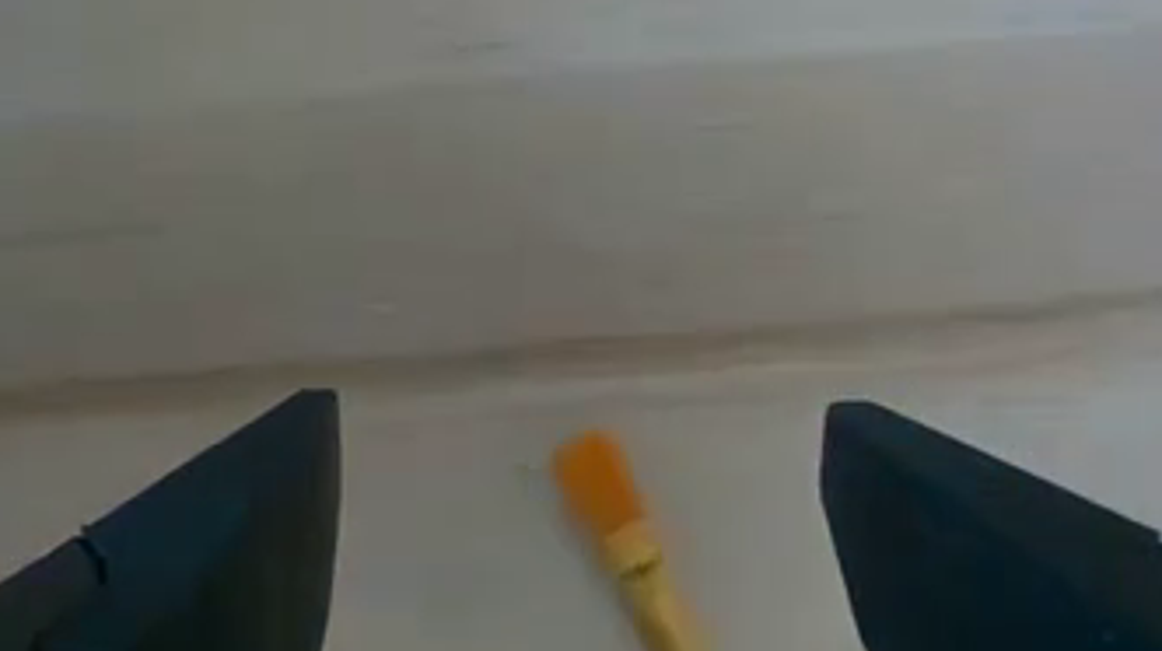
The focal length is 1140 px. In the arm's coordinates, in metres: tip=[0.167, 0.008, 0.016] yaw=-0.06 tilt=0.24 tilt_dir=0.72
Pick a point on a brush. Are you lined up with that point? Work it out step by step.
Brush: at (593, 463)
Going straight down, the gripper lands at: (541, 381)
Error right in the picture: about 0.007 m
Error up in the picture: about -0.011 m
Picture right, in the arm's axes = (cos(yaw), sin(yaw)) = (cos(-0.06), sin(-0.06)) = (0.998, -0.060)
Picture up, in the arm's axes = (-sin(yaw), cos(yaw)) = (0.060, 0.998)
Move = error right * picture right + error up * picture up = 0.007 * (0.998, -0.060) + (-0.011) * (0.060, 0.998) = (0.006, -0.011) m
New position = tip + move = (0.167, 0.008) + (0.006, -0.011) = (0.173, -0.003) m
Length of the move = sqrt(0.006^2 + (-0.011)^2) = 0.013 m
Lined up (within 0.02 m)? 0.013 < 0.02, so yes
